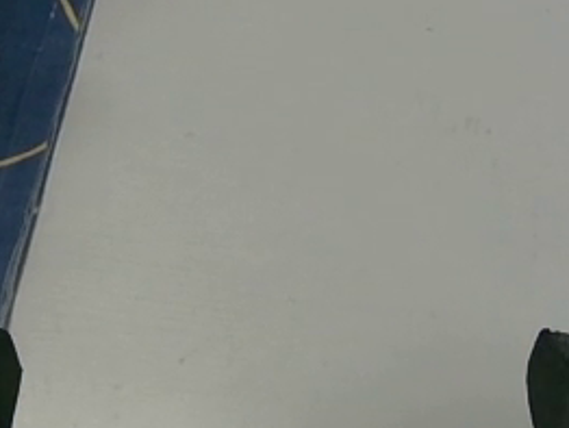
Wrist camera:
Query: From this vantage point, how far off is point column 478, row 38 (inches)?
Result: 21.5 inches.
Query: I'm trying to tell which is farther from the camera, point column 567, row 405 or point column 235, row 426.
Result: Point column 235, row 426.
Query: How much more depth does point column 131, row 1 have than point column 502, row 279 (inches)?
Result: 3.7 inches.
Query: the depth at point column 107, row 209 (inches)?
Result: 19.1 inches.
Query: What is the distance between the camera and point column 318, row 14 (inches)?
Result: 21.8 inches.
